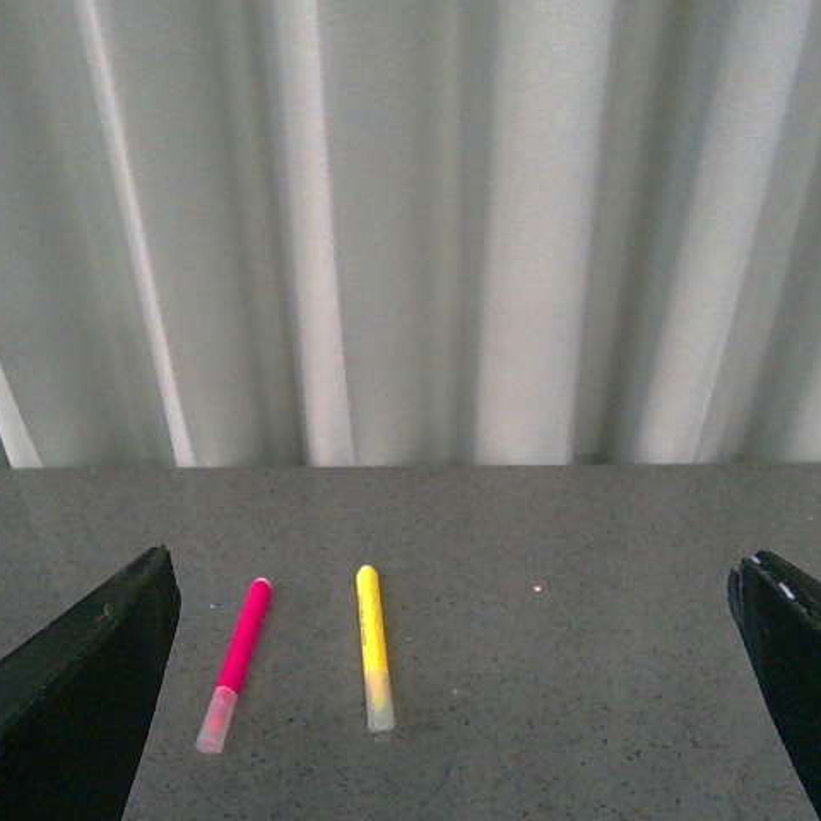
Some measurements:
how far in front of the tool tip is the pink pen, along the approach
(1) 121 mm
(2) 207 mm
2
How far must I translate sideways so my jaws align with the yellow marker?
left: 18 mm
How much reach is still needed along the approach axis to get level with the yellow marker?
(1) 230 mm
(2) 158 mm
(3) 109 mm
1
Does the pink pen appear on the left or right relative to the tool tip?
(1) left
(2) right
1
